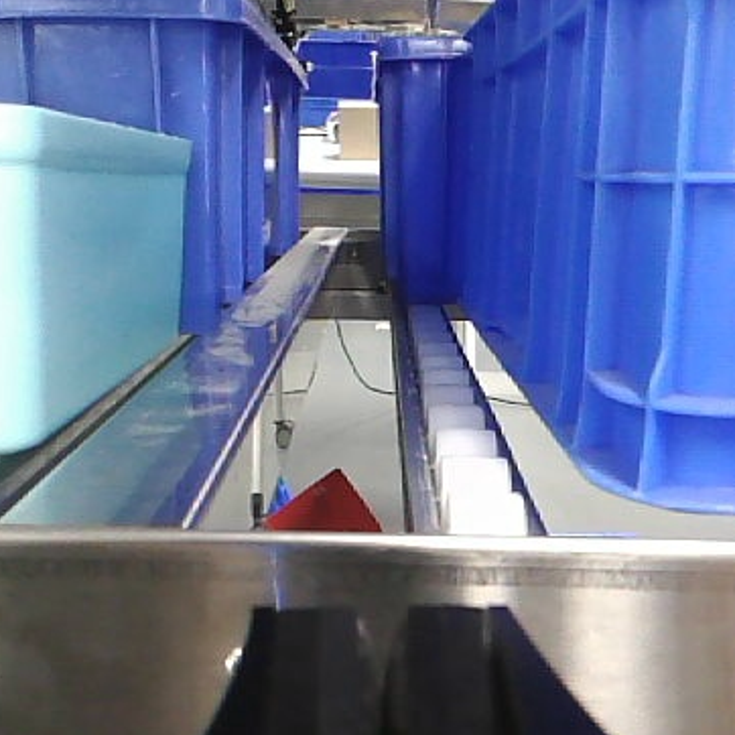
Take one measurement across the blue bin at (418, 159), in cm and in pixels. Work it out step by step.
Real span ≈ 17.2 cm
Edges: (413, 301), (424, 38)
Apparent span = √((424 − 413)² + (301 − 38)²) = 263 px
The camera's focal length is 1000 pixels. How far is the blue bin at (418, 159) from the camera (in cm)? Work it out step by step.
Depth = focal length × real span ÷ apparent span = 1000 × 17.2 ÷ 263 = 65.4 cm
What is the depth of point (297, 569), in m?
0.204
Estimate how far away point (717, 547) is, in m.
0.203
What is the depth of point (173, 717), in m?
0.203
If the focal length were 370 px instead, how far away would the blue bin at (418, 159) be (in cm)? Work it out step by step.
Depth = focal length × real span ÷ apparent span = 370 × 17.2 ÷ 263 = 24.2 cm
